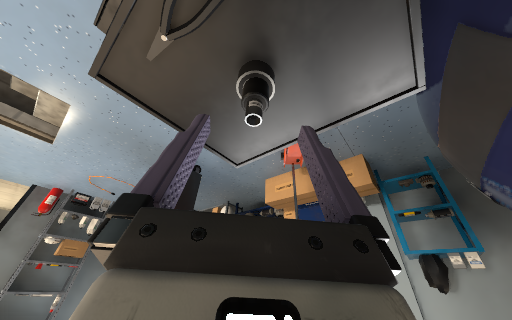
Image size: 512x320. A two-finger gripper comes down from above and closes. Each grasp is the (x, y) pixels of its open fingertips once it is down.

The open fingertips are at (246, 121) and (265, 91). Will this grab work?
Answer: Yes

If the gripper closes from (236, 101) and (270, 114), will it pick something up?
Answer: Yes

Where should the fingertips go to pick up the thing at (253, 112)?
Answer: [[236, 104], [273, 106]]

